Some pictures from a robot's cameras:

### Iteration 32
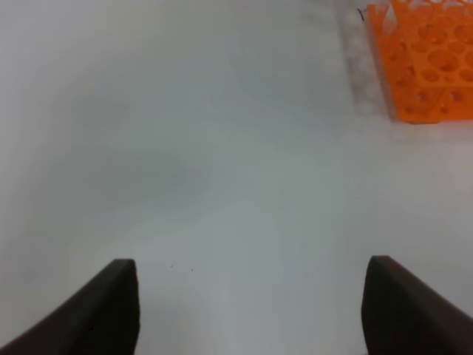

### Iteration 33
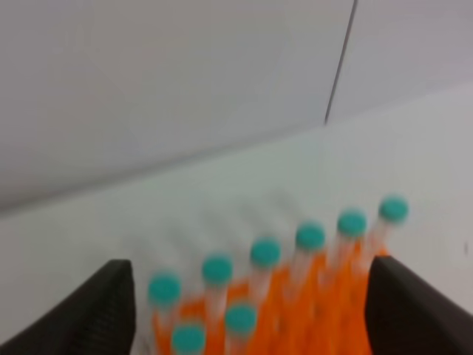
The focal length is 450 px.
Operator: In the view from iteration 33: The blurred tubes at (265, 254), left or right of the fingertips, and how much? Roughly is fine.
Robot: right by 15 mm
